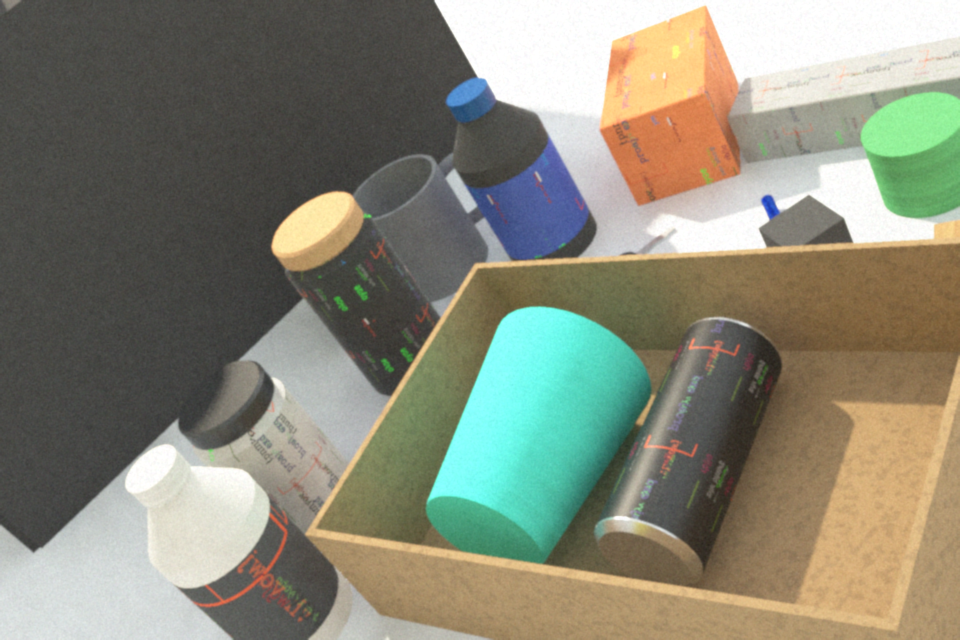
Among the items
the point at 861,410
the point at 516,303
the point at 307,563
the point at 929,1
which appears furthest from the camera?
the point at 929,1

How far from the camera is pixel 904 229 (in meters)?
0.638

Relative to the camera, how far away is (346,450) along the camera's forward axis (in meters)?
0.740

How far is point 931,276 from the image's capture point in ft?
1.721

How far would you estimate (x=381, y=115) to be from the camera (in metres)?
0.920

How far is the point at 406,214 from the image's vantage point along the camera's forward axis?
77.2 centimetres

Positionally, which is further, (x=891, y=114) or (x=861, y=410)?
(x=891, y=114)

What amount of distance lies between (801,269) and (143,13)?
1.624ft

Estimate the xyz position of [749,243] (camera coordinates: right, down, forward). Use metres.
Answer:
(0.166, -0.047, 0.695)

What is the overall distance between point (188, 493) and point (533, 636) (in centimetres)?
18.6

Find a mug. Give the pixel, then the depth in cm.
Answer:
[425, 222], 78.0 cm

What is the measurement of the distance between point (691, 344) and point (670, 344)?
0.266 ft

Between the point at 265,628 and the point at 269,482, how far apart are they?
0.091m

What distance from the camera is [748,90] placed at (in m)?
0.745

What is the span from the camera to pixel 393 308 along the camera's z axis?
2.328ft

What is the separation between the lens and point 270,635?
599 millimetres

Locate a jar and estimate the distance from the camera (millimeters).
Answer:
(356,286), 691 millimeters

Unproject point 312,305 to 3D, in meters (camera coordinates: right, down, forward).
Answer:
(-0.105, -0.009, 0.709)

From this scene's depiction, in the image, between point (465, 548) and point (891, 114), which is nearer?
point (465, 548)
